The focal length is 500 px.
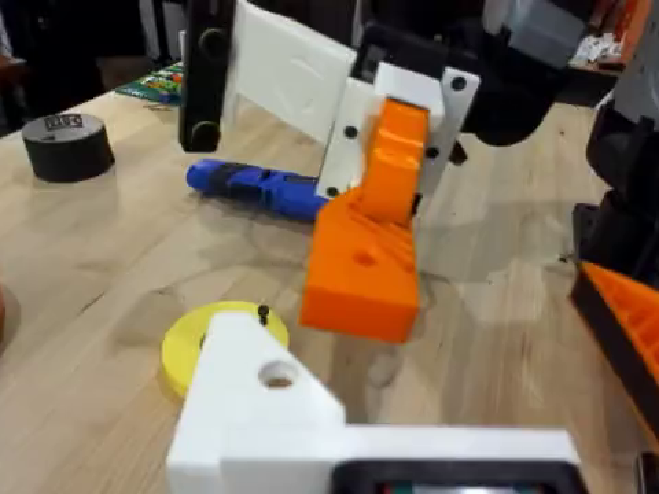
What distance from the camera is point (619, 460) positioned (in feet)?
1.03

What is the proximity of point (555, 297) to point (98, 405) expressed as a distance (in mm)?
376

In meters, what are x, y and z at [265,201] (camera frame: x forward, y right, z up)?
(0.517, -0.065, 0.047)

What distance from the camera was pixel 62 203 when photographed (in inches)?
21.00

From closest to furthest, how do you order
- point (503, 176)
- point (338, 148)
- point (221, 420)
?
point (221, 420) < point (338, 148) < point (503, 176)

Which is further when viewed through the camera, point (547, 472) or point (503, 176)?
point (503, 176)

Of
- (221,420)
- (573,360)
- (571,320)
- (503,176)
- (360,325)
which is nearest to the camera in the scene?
(221,420)

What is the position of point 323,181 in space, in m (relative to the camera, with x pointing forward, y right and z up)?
(0.301, -0.004, 0.039)

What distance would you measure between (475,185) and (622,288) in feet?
1.45

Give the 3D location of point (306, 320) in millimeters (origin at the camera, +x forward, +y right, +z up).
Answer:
(170, -8, -25)

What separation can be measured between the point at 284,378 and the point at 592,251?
1.296ft

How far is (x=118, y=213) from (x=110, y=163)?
112 mm

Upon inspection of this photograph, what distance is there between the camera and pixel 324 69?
11.66 inches

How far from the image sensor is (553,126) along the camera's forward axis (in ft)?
2.56

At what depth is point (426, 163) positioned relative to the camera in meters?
0.28

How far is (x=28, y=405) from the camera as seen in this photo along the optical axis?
32.9 centimetres

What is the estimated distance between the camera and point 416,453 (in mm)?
104

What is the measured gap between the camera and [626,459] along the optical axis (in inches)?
12.37

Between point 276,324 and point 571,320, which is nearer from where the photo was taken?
point 276,324

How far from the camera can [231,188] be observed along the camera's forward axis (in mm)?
529

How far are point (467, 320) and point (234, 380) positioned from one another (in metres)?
0.32

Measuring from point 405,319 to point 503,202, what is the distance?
45.4cm

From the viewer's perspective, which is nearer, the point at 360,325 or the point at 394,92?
the point at 360,325
